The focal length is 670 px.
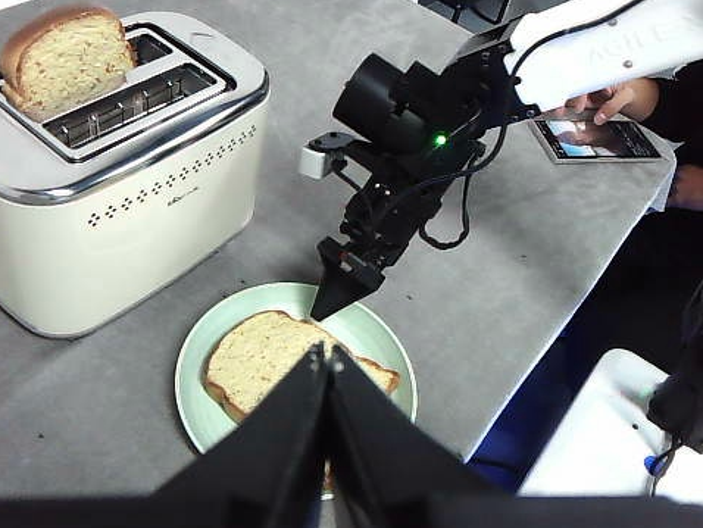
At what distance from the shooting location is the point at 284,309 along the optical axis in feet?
2.006

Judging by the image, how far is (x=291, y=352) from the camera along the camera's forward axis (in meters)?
0.572

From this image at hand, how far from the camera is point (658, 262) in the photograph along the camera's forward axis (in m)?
1.076

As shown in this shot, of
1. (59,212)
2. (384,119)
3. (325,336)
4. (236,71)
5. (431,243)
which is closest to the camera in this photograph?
(59,212)

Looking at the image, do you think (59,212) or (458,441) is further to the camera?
(458,441)

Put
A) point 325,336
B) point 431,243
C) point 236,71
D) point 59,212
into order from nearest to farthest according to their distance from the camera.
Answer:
1. point 59,212
2. point 236,71
3. point 325,336
4. point 431,243

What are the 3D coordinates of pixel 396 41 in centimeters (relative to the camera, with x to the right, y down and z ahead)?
(6.6, -32.9, 97.8)

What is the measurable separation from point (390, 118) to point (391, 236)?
10.4 centimetres

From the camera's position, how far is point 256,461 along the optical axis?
0.286 feet

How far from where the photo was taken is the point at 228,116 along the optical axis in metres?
0.512

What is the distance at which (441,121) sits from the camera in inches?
19.27

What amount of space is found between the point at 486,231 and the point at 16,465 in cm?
50.6

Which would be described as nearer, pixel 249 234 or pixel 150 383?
pixel 150 383

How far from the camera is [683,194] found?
102.0 cm

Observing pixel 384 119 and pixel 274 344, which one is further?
pixel 274 344

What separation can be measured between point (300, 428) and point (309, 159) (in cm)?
44.2

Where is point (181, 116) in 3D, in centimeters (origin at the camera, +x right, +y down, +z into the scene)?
(-12.8, -11.1, 49.3)

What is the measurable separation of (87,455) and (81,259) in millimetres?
147

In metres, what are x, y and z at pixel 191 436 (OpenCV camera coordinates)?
(-0.121, 0.130, 0.510)

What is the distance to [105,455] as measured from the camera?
0.502 m

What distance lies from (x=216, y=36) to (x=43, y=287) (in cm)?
25.8

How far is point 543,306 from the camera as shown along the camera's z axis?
694 millimetres

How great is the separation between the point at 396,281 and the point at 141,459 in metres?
0.293
